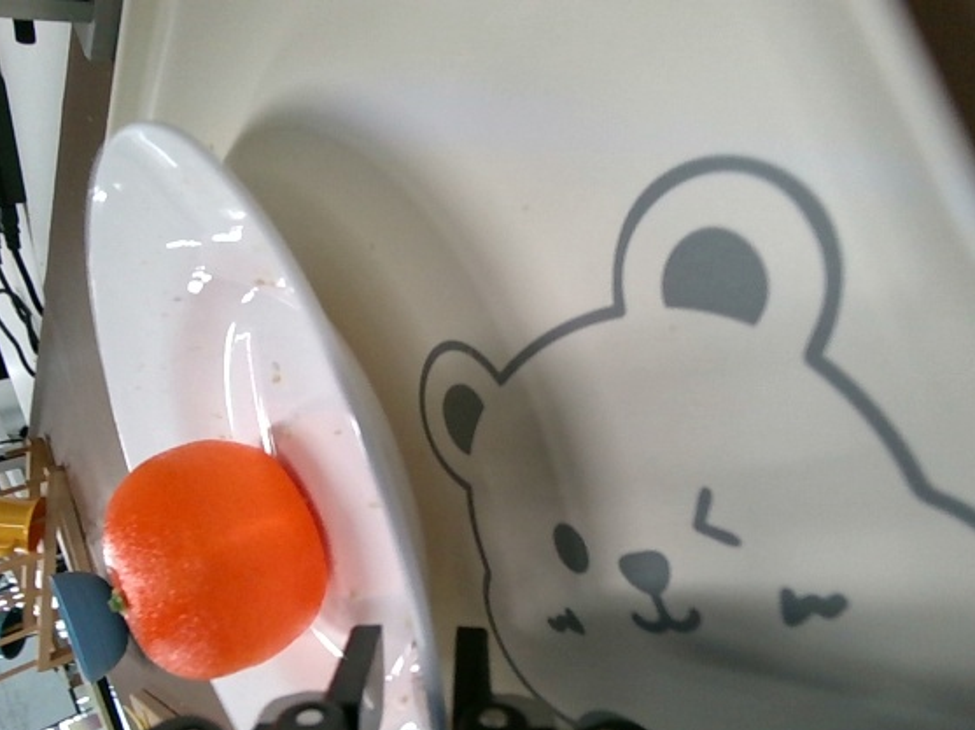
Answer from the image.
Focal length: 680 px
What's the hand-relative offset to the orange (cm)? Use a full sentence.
From the current fingertip position, the orange is reached by moving 6.1 cm to the left, 2.2 cm up and 3.2 cm forward.
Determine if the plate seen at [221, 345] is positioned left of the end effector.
Yes.
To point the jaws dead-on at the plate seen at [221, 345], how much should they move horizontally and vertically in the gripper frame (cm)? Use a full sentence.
The in-plane displacement from the gripper axis to the plate seen at [221, 345] amounts to 7.3 cm to the left and 7.8 cm up.
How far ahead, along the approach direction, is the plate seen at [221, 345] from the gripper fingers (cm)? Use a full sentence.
Counting only the direction the gripper points, the plate seen at [221, 345] is ahead of the jaw tips by 8.3 cm.
